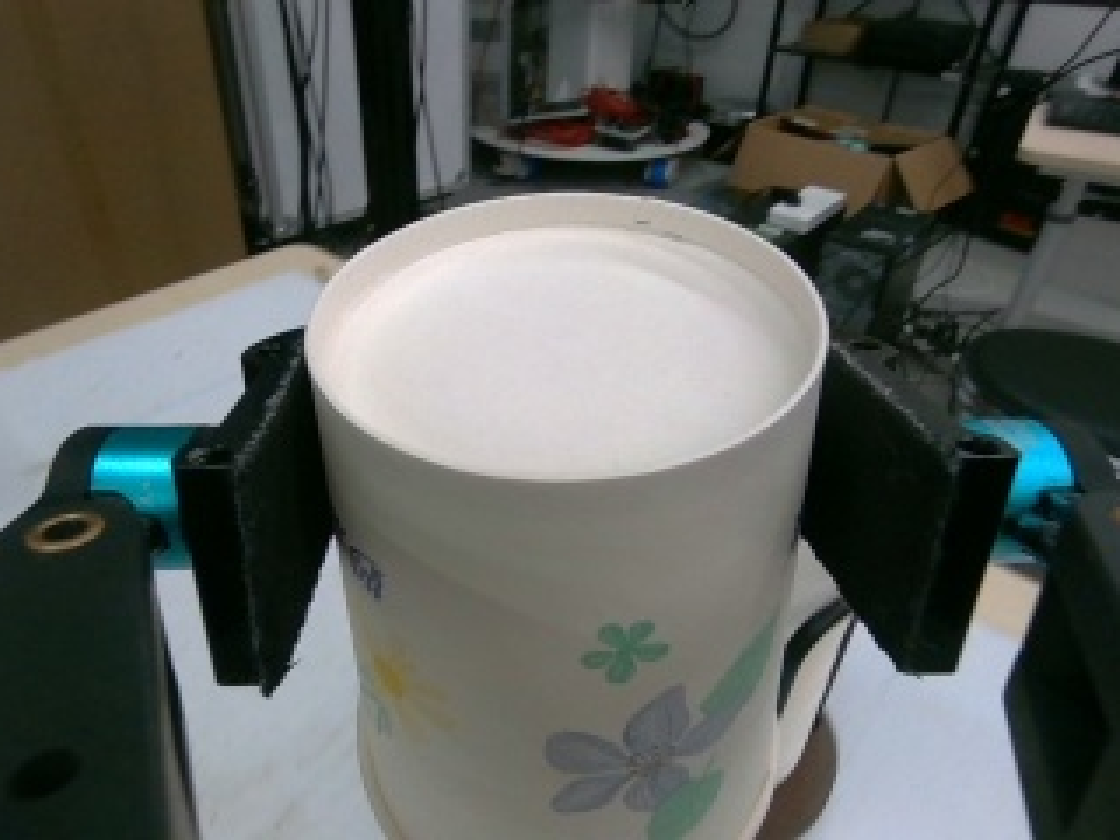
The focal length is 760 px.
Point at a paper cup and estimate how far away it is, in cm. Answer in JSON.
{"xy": [565, 526], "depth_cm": 7.1}
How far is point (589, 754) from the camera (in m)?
0.09
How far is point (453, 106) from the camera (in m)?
2.33
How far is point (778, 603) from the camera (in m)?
0.09
